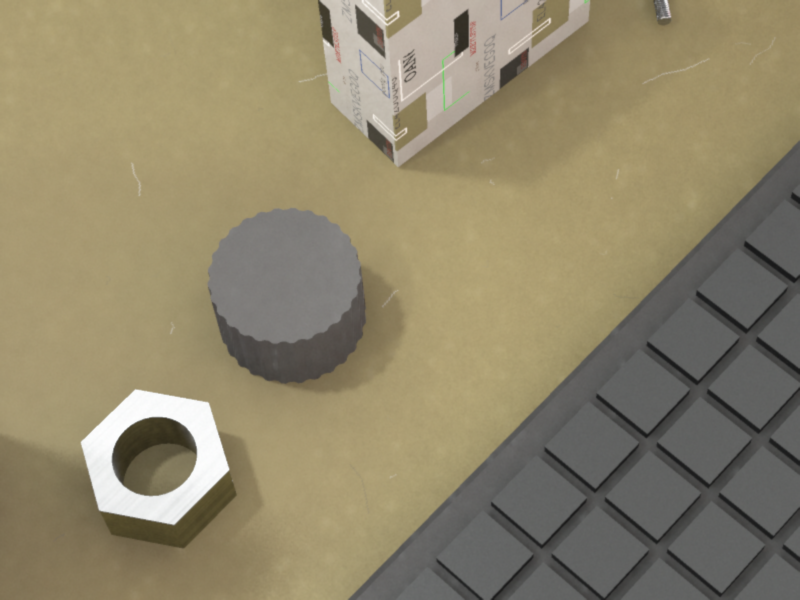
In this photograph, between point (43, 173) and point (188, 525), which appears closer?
point (188, 525)

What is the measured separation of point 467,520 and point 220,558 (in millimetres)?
62

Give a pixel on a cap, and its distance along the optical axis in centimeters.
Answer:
[288,295], 46.7 centimeters

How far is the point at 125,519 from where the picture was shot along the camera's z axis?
1.483 ft

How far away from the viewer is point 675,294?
474mm

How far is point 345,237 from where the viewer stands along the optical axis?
0.47 metres

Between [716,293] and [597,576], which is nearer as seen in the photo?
[597,576]

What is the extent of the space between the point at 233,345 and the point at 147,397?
0.03 m

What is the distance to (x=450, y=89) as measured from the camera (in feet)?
1.64

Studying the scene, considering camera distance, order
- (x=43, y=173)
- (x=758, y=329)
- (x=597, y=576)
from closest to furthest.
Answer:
1. (x=597, y=576)
2. (x=758, y=329)
3. (x=43, y=173)

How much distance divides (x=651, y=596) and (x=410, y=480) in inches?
2.70

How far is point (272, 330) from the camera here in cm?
46.3

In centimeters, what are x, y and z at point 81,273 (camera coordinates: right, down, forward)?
(-8.4, -0.7, 49.9)

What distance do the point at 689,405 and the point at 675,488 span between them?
0.077 feet

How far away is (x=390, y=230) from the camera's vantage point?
50.2 centimetres

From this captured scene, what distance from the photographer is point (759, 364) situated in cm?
46.1

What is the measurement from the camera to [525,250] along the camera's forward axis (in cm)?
49.7

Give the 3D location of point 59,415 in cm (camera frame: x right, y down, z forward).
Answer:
(-8.6, 2.9, 48.1)
